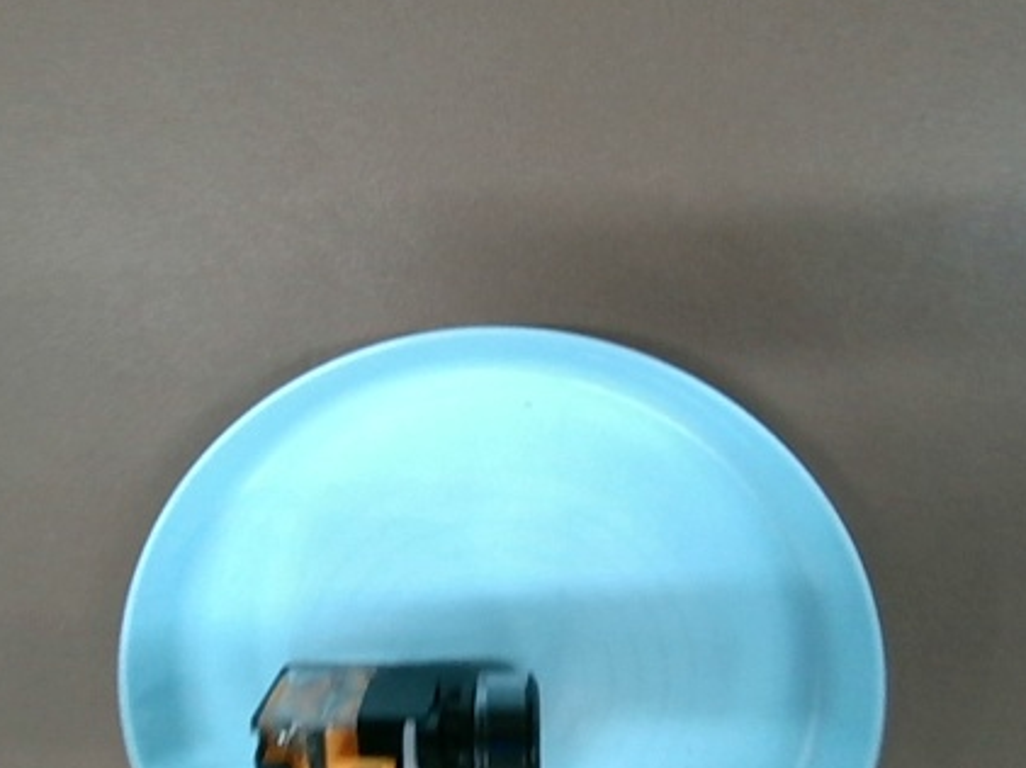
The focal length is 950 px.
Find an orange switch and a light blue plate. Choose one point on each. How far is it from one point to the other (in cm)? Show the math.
Orange switch: at (397, 754), depth ≈ 21.2 cm
Light blue plate: at (499, 404), depth ≈ 21.9 cm
Difference across the image ≈ 8.3 cm
Depth difference = 21.9 - 21.2 = 0.7 cm
Distance = √(difference across the image² + depth difference²) = √(8.3² + 0.7²) = 8.3 cm
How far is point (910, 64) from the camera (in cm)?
20.5
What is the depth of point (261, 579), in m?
0.236
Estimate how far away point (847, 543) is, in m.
0.216
